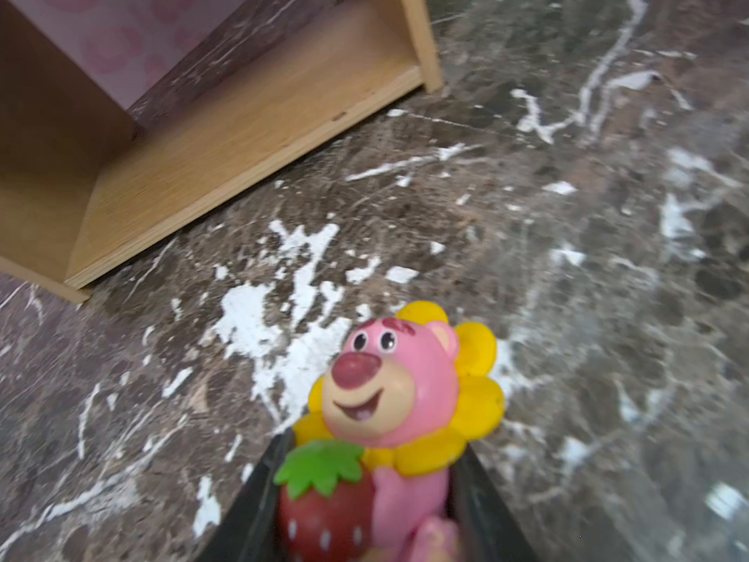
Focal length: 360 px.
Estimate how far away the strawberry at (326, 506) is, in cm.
7.0
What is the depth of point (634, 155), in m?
0.164
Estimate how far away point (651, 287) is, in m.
0.135
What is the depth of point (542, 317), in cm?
14.5
